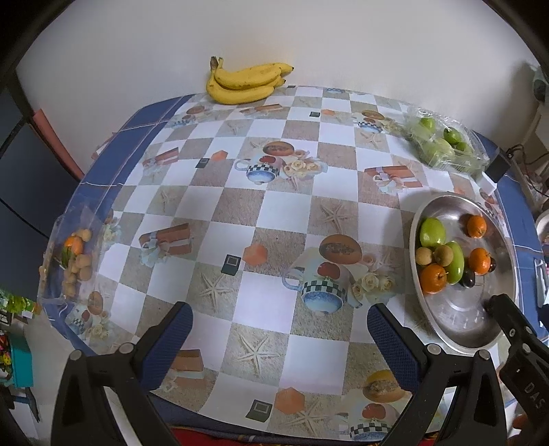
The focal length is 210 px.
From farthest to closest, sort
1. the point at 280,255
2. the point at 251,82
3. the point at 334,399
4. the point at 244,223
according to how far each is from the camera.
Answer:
the point at 251,82 → the point at 244,223 → the point at 280,255 → the point at 334,399

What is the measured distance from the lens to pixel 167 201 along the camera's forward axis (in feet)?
1.020

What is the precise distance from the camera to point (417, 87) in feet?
1.154

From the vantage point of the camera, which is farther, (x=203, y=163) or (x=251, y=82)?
(x=251, y=82)

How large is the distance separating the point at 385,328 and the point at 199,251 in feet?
0.785

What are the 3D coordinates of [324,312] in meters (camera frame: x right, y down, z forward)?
(0.051, 0.079, 0.221)

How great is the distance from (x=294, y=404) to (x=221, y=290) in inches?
6.18

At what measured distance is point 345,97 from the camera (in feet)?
1.336

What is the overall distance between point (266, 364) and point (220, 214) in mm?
205

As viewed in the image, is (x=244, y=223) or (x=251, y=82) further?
(x=251, y=82)

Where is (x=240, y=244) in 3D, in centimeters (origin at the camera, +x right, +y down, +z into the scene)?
(-4.8, 0.4, 26.6)

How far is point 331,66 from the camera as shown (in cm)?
38.3

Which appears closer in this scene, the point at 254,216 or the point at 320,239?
the point at 320,239

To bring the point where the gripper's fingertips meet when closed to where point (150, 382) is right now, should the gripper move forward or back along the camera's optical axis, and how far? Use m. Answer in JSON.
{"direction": "back", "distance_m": 0.073}

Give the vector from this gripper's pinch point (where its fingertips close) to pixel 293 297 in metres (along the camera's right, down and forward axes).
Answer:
(0.018, 0.028, 0.101)

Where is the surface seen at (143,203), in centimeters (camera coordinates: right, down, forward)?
(-24.0, -6.7, 31.6)

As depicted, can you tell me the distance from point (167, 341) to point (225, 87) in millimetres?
538

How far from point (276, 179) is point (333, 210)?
0.097m

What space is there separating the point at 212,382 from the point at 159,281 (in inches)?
5.86

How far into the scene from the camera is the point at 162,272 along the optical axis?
0.844 ft

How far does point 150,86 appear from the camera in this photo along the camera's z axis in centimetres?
46.8

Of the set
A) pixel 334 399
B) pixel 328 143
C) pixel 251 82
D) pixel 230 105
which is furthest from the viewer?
pixel 230 105

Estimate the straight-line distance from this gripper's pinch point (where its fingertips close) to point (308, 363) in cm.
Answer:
12.1

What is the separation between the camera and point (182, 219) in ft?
0.959

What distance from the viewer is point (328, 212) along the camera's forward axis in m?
0.276

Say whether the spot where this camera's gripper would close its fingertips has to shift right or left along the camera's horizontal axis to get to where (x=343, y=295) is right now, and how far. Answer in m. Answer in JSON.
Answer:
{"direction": "right", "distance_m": 0.075}

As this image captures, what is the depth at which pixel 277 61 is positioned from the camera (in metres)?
0.396
